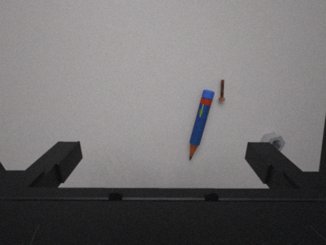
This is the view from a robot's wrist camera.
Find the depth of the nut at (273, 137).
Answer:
Seen from the camera, the nut at (273, 137) lies at a depth of 9.4 inches.
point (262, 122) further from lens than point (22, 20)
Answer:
Yes
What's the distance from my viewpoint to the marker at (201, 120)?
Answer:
The distance from the camera to the marker at (201, 120) comes out to 8.5 inches.
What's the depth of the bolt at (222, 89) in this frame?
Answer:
In this image, the depth of the bolt at (222, 89) is roughly 8.4 inches.
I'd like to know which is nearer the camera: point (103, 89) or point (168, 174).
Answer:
Weighing point (103, 89) against point (168, 174) for camera distance, the nearer is point (103, 89).
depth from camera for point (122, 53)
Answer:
Looking through the camera, point (122, 53) is about 7.4 inches away.
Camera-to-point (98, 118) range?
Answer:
The z-distance from the camera to point (98, 118) is 8.2 inches.
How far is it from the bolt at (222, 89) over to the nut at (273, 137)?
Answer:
The actual distance between the bolt at (222, 89) and the nut at (273, 137) is close to 3.8 inches.
